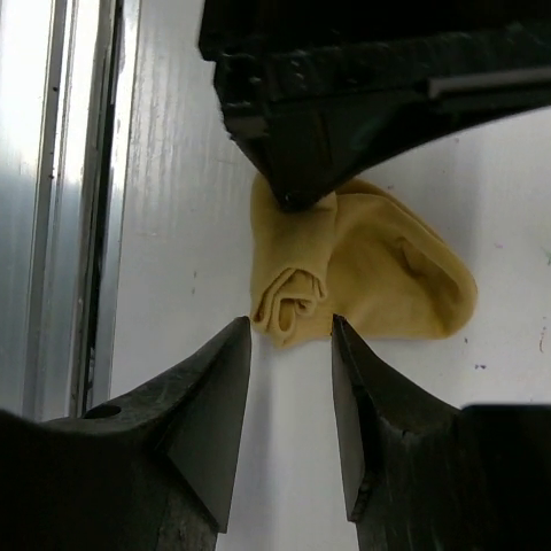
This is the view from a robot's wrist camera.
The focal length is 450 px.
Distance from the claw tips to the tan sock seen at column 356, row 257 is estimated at 6.9 cm.
